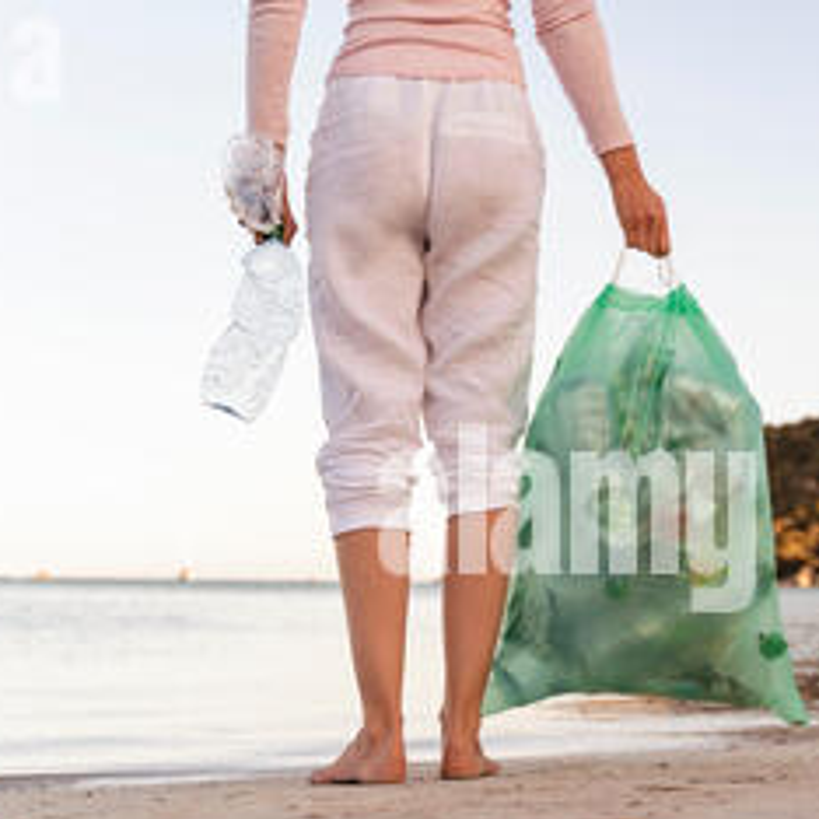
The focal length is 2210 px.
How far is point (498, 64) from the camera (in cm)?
296.1
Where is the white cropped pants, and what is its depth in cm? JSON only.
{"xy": [421, 288], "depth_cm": 298.7}
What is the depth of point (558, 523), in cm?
335.6
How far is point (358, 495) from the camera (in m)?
2.97
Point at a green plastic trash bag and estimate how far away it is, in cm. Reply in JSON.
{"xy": [645, 523], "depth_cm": 333.2}
